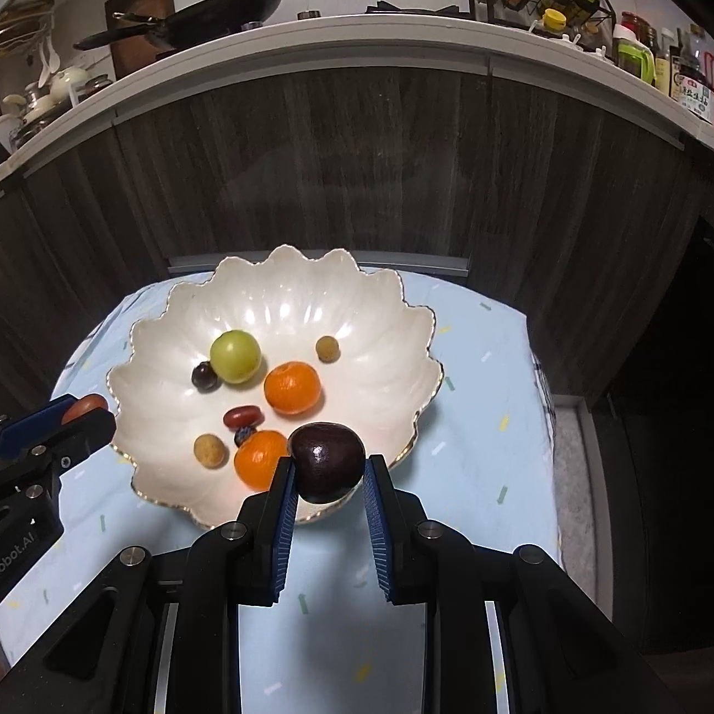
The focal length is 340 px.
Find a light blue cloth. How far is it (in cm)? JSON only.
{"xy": [332, 650], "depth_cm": 17.6}
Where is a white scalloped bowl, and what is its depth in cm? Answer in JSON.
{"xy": [289, 299], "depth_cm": 35.6}
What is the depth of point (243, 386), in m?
0.320
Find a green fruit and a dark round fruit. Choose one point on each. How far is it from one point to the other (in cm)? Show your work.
Green fruit: at (234, 354), depth ≈ 29.3 cm
Dark round fruit: at (326, 451), depth ≈ 11.4 cm
Offset across the image ≈ 9.4 cm
Depth offset = 29.3 - 11.4 = 17.9 cm
Total distance = sqrt(offset across the image^2 + depth offset^2) = sqrt(9.4^2 + 17.9^2) = 20.2 cm
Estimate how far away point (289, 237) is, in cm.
54.9
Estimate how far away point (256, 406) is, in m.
0.287
